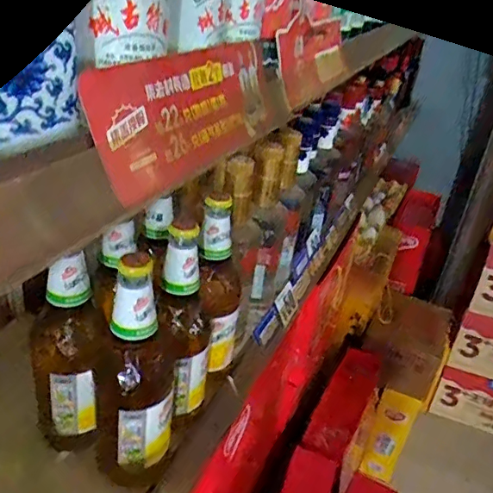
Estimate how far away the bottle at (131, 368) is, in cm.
45.3
